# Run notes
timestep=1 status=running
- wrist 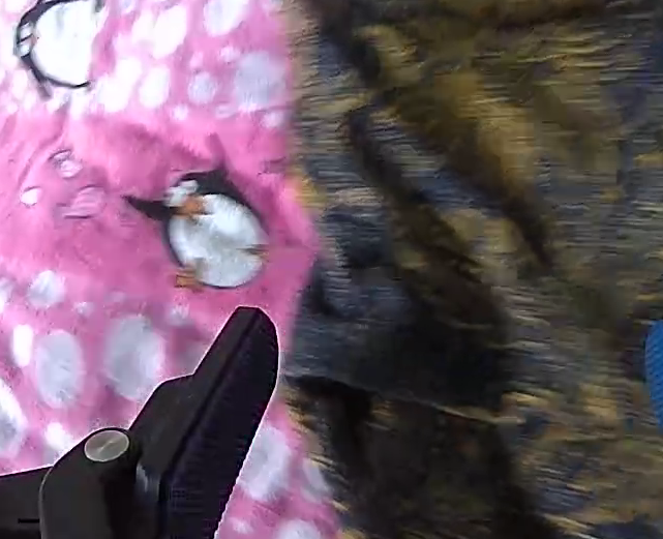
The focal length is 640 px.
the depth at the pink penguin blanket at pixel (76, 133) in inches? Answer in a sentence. The range from the camera to the pink penguin blanket at pixel (76, 133) is 9.2 inches.
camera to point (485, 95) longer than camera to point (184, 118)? No
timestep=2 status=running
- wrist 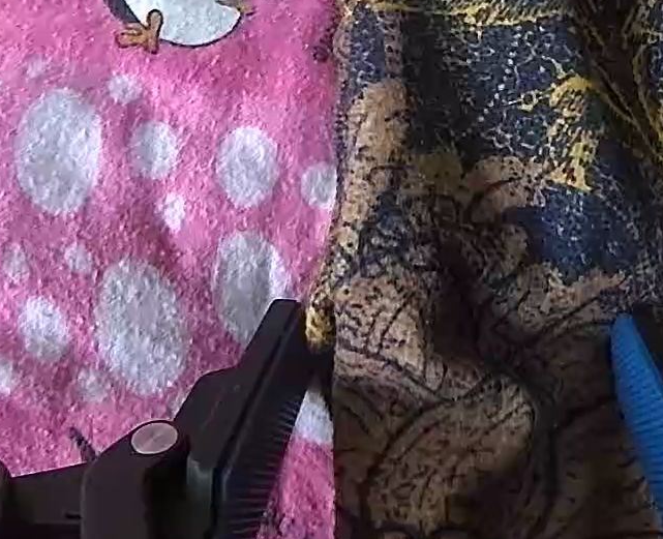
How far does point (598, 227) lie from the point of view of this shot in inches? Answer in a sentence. The scene depth at point (598, 227) is 4.2 inches.
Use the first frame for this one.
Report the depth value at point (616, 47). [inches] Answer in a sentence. The distance from the camera to point (616, 47) is 7.2 inches.
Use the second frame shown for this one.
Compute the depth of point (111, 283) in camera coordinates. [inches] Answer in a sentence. Point (111, 283) lies at roughly 4.5 inches from the camera.
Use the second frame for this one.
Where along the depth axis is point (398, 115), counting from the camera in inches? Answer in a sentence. Seen from the camera, point (398, 115) lies at a depth of 4.3 inches.
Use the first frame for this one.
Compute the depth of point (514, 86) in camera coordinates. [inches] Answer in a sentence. The photo places point (514, 86) at a depth of 7.2 inches.
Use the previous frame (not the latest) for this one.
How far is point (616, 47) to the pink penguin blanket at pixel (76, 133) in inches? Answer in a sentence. The segment joining point (616, 47) and the pink penguin blanket at pixel (76, 133) has a length of 8.0 inches.
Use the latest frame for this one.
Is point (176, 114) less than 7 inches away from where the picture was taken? Yes
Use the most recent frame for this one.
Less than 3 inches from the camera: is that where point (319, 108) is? No
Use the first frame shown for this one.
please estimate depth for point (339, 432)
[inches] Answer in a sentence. Along the camera's viewing axis, point (339, 432) is 6.4 inches out.
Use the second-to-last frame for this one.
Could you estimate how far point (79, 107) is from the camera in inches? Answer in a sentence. Looking through the camera, point (79, 107) is about 9.6 inches away.
